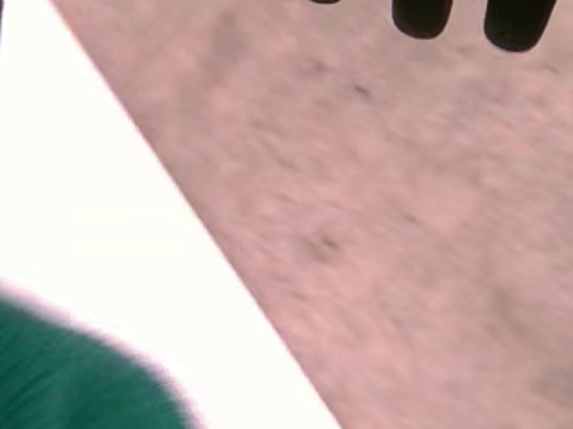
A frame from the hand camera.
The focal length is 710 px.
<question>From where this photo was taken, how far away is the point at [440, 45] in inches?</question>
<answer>~20.7 inches.</answer>
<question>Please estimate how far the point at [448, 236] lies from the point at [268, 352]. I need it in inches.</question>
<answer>~6.2 inches.</answer>
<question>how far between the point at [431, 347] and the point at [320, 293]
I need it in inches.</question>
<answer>~3.8 inches.</answer>
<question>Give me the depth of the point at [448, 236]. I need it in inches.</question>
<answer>~20.5 inches.</answer>
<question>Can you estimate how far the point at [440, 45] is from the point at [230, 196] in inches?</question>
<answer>~7.8 inches.</answer>
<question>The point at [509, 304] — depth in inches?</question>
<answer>~19.8 inches.</answer>
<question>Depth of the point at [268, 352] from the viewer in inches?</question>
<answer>~20.7 inches.</answer>
